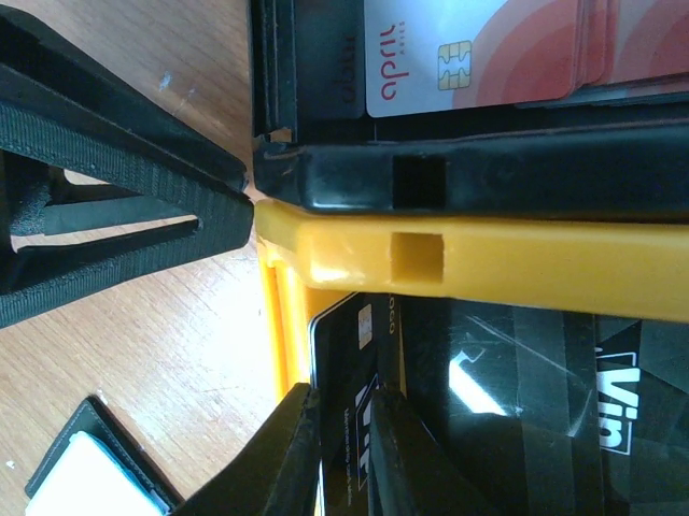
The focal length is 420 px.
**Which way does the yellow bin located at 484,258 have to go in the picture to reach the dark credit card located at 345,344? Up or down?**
down

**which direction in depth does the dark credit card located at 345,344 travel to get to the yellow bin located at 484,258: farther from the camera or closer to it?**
closer

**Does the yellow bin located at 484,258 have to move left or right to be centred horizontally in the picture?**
left

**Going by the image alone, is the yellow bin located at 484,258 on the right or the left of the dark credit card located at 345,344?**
right

